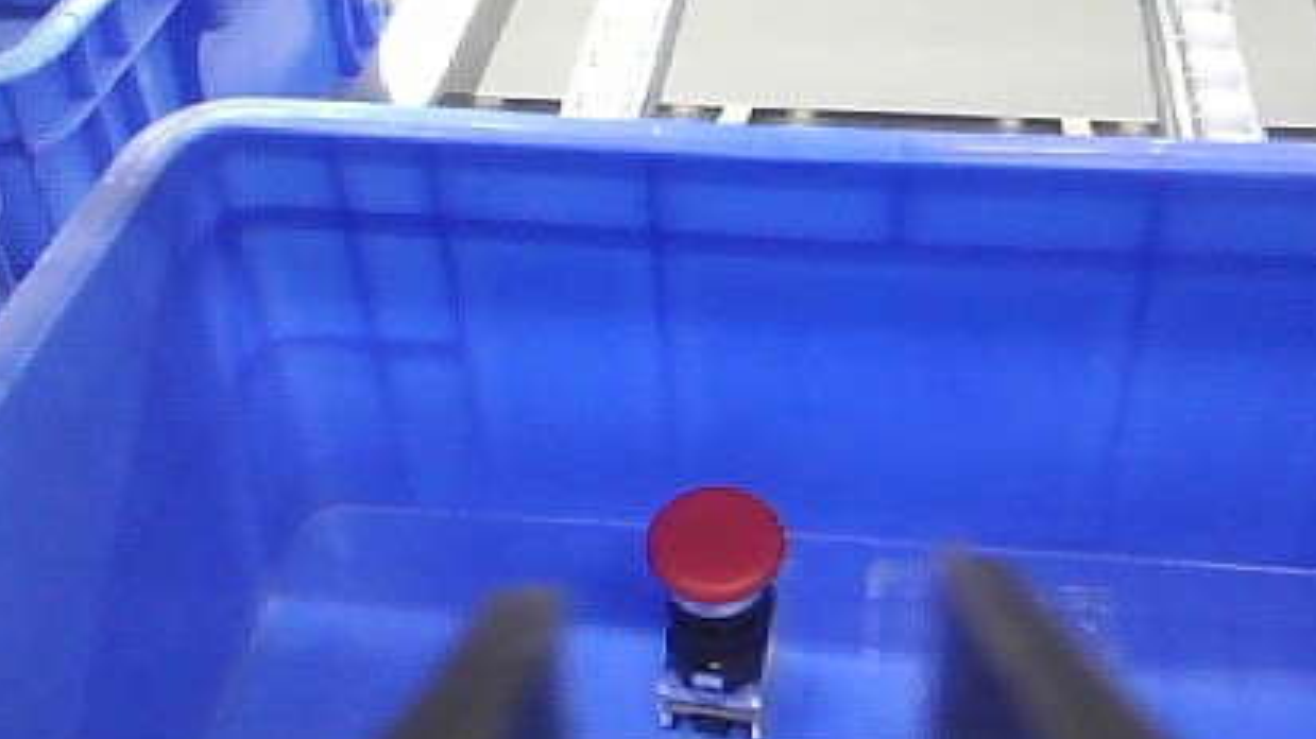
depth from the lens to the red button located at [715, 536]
43.3 cm
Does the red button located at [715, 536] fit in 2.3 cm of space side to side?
no
